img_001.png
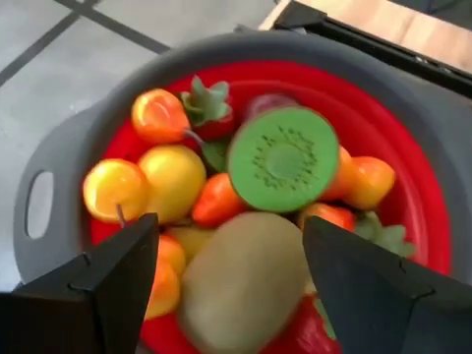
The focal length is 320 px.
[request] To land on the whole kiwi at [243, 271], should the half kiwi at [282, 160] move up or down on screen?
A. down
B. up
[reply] A. down
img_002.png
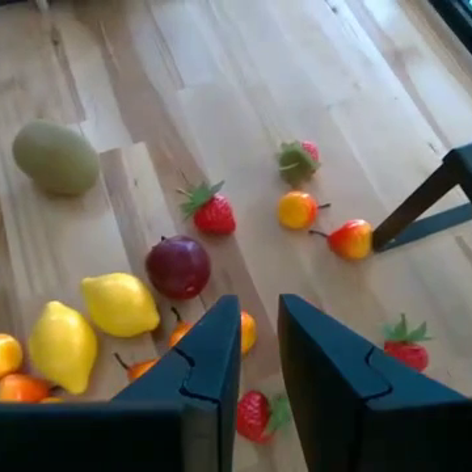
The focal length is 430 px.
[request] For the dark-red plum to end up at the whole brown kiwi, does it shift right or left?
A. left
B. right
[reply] A. left
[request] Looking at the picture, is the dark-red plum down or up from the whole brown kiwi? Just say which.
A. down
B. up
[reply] A. down
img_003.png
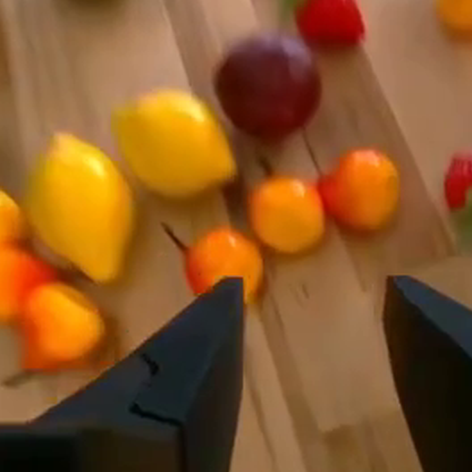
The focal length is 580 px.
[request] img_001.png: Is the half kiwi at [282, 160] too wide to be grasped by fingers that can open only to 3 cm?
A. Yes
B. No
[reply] A. Yes
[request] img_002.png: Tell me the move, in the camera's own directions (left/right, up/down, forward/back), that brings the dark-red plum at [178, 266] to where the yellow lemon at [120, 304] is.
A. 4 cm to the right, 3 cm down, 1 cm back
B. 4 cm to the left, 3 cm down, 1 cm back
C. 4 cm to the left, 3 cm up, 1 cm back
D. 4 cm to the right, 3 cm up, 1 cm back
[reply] B. 4 cm to the left, 3 cm down, 1 cm back
